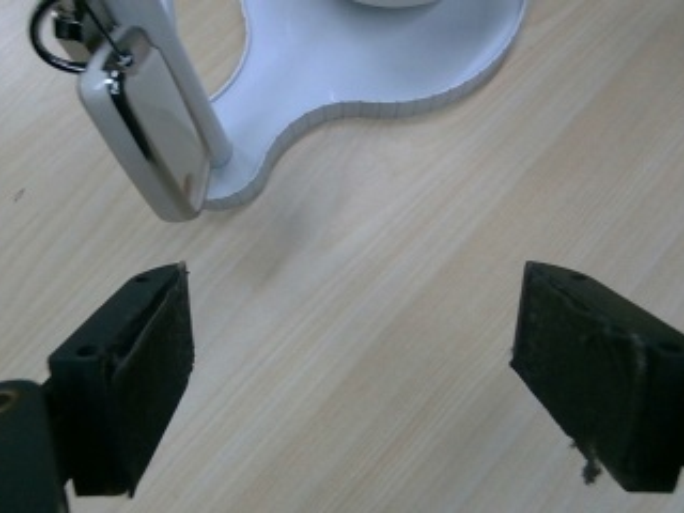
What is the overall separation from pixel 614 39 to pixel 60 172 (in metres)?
0.332

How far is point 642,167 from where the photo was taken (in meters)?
0.260

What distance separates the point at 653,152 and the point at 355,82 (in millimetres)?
168

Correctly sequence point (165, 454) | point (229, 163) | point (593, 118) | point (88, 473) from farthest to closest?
point (593, 118) > point (229, 163) > point (165, 454) > point (88, 473)

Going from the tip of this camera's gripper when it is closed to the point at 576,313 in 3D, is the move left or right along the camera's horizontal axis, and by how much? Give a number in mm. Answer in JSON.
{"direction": "right", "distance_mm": 36}

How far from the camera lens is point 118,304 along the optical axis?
7.9cm

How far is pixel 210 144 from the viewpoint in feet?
0.733

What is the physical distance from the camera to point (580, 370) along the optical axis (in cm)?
8.1

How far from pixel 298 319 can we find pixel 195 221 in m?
0.079

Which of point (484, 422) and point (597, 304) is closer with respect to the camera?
point (597, 304)

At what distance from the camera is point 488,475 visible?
0.223m

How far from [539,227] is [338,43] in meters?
0.151

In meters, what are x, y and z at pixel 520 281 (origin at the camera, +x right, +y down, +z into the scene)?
(0.092, 0.013, 0.245)

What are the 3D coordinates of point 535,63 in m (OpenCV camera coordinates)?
(0.112, -0.113, 0.275)

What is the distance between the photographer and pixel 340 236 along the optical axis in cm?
25.0

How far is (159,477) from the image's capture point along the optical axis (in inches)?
8.70

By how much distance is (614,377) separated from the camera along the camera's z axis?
0.238 feet

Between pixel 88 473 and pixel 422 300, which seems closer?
pixel 88 473

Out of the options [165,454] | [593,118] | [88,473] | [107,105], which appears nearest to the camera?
[88,473]

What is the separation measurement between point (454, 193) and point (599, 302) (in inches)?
7.14

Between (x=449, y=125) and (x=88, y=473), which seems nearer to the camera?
(x=88, y=473)

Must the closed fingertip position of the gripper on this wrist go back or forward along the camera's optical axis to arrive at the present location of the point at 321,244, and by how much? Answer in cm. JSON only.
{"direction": "forward", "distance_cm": 13.5}

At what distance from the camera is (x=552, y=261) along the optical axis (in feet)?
0.812

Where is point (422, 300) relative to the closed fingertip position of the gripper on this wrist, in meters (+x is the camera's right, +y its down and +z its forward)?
(0.037, 0.015, 0.128)

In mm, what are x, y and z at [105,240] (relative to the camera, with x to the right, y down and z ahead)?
(-131, -9, 249)

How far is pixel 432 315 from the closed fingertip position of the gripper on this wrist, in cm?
13.5

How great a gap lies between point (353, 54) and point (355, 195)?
0.266ft
